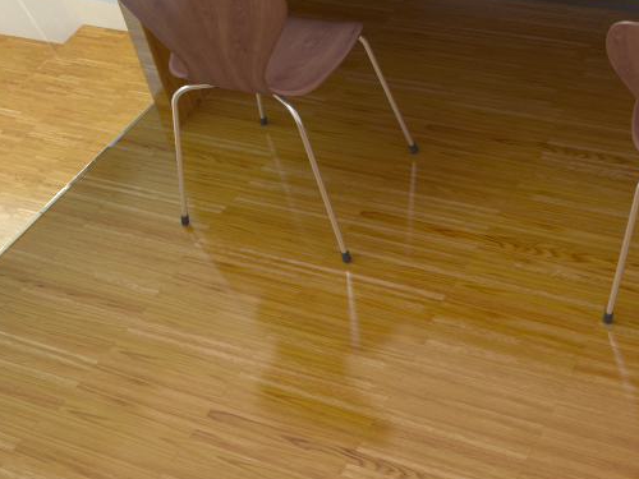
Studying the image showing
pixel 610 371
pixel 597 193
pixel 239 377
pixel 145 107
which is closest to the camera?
pixel 610 371

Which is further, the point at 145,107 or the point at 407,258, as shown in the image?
the point at 145,107

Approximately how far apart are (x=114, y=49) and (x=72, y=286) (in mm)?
609

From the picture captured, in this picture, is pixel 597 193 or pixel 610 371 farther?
pixel 597 193

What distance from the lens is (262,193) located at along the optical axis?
2.60m

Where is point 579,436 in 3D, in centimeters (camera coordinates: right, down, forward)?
(45, 34, 198)

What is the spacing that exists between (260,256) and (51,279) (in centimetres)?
46

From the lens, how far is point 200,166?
2.71 m

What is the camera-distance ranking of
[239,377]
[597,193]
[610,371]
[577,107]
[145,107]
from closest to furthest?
[610,371]
[239,377]
[597,193]
[577,107]
[145,107]

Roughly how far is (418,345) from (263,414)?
12.6 inches

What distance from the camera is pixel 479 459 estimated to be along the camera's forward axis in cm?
199

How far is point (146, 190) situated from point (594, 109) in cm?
107

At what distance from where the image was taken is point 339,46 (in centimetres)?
229

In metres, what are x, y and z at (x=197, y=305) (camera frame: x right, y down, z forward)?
(-0.25, 0.14, 2.39)

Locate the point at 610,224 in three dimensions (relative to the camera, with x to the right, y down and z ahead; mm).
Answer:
(604, -31, 2325)

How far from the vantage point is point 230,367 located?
2.25m

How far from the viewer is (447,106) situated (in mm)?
2700

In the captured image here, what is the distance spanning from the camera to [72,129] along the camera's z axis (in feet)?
8.86

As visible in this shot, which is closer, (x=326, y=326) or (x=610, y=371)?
(x=610, y=371)

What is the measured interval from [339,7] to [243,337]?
1.17 meters

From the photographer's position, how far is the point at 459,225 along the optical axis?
2407 mm

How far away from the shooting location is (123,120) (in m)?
2.84

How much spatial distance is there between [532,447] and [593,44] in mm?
1195
